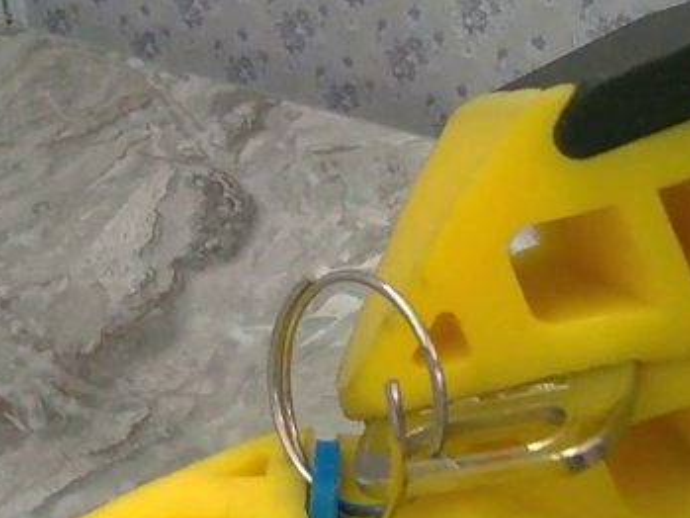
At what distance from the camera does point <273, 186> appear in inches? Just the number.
24.1
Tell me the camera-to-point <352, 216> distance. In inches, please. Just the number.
23.4
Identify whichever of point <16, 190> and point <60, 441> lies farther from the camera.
point <16, 190>
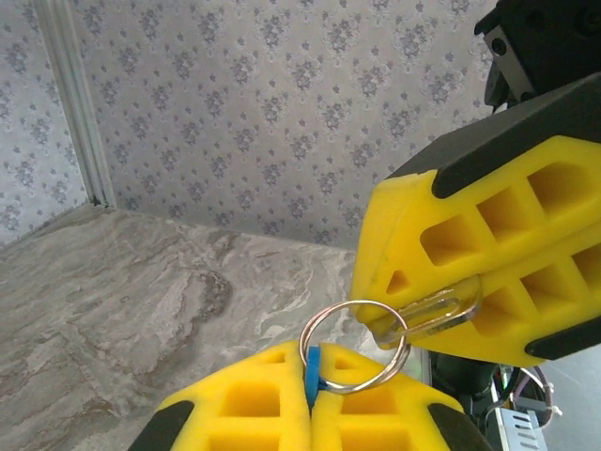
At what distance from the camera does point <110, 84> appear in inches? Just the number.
28.8
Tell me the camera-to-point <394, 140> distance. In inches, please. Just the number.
25.7
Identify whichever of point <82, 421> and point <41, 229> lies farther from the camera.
point <41, 229>
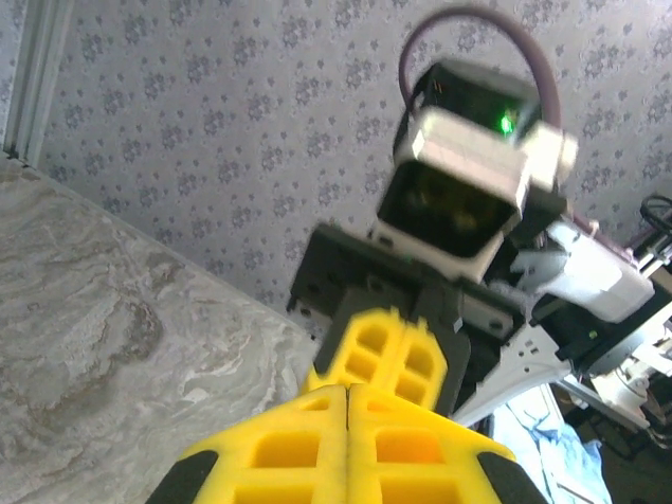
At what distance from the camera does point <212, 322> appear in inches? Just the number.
26.3
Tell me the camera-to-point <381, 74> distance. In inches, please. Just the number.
25.2
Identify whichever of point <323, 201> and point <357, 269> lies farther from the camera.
point <323, 201>
